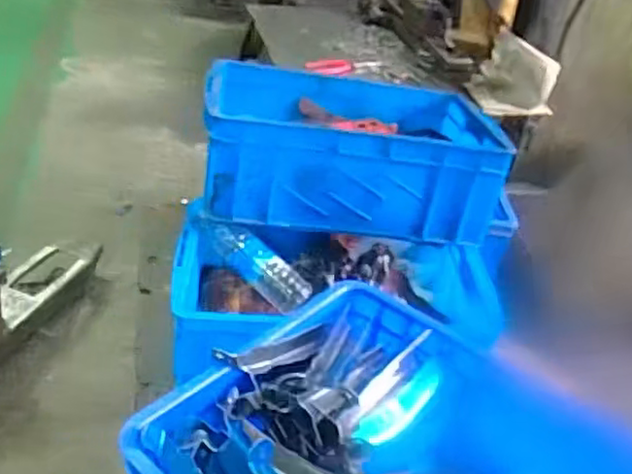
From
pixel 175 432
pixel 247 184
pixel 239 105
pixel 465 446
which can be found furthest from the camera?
pixel 239 105

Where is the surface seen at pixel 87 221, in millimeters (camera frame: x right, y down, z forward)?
(-794, -52, 2251)

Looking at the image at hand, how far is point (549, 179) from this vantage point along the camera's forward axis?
5.206 feet

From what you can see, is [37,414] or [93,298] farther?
[93,298]

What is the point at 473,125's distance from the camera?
115.6 centimetres

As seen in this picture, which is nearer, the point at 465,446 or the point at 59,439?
the point at 465,446

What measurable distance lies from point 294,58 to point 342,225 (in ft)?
1.983

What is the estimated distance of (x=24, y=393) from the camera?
1520 mm

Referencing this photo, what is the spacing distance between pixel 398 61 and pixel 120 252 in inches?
45.04

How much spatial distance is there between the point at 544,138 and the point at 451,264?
603 millimetres

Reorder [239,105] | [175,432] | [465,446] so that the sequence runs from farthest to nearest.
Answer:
[239,105] > [465,446] > [175,432]

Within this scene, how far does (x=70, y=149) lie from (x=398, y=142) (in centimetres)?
184.6

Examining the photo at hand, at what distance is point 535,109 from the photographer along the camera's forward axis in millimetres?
1357

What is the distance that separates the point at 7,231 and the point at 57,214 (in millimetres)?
177

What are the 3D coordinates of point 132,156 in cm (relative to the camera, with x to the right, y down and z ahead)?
(-75.0, -32.7, 265.2)

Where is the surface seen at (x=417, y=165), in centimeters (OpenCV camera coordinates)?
(15.1, -10.6, 98.1)

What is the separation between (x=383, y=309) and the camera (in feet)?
2.473

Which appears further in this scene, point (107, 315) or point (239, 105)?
point (107, 315)

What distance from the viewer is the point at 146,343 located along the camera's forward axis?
1.046 metres

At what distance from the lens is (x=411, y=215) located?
102.2cm

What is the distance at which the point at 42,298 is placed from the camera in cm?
168.6

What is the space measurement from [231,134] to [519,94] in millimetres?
738

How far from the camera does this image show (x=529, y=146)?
1.578 m
